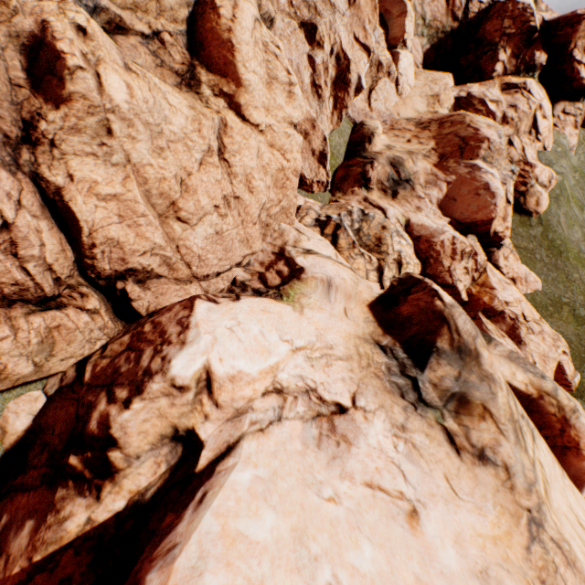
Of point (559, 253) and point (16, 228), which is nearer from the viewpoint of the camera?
point (16, 228)

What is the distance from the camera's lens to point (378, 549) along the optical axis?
394 cm

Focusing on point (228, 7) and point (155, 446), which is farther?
point (228, 7)

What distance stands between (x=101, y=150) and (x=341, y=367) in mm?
6630

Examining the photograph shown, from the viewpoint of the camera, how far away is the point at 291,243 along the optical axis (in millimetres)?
8266

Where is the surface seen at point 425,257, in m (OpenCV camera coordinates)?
(4.94, -1.31, 10.86)

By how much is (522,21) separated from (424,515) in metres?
26.7

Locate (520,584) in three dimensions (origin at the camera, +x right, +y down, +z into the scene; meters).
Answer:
(3.54, 4.53, 4.54)

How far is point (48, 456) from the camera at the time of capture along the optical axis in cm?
468

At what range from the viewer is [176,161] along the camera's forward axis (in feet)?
21.2

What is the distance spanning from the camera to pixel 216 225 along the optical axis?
7227 mm

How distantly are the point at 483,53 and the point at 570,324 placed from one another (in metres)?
17.5

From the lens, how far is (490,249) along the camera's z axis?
12766mm

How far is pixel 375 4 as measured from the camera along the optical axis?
10.6 m

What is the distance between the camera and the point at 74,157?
214 inches

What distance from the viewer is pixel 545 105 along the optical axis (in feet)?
56.6

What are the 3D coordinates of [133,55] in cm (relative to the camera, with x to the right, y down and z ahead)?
(-340, -509, 627)

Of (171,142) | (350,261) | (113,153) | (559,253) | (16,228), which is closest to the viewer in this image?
(16,228)

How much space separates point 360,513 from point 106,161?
7.64m

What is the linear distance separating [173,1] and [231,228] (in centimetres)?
496

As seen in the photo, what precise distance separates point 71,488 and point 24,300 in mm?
3484

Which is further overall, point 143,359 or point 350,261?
point 350,261

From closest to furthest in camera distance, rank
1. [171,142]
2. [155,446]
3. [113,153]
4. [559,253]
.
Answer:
1. [155,446]
2. [113,153]
3. [171,142]
4. [559,253]
